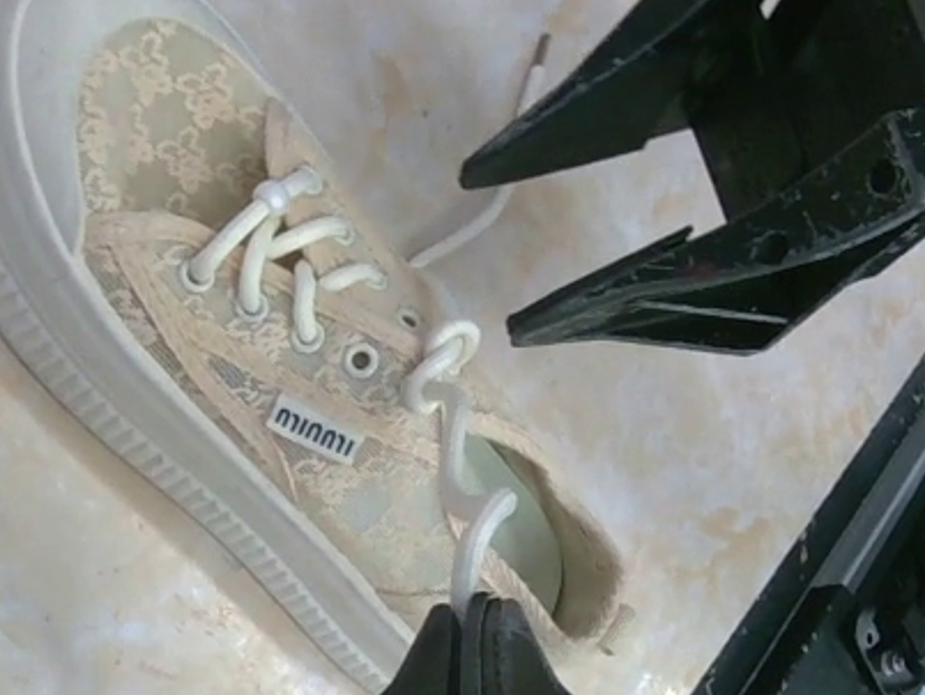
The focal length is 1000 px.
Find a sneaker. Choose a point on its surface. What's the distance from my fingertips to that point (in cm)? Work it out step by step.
Where the fingertips would meet: pixel (478, 624), depth ≈ 14.9 cm
Sneaker: pixel (194, 288), depth ≈ 25.2 cm
Forward = object depth − fingertip depth = 25.2 − 14.9 = 10.3 cm
Right of the fingertips ≈ -7.2 cm
Down from the fingertips ≈ -7.2 cm
Straight-line distance = √(forward² + right² + down²) = √(10.3² + (-7.2)² + (-7.2)²) = 14.5 cm
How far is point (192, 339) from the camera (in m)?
0.252
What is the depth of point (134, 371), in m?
0.248
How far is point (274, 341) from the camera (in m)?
0.260
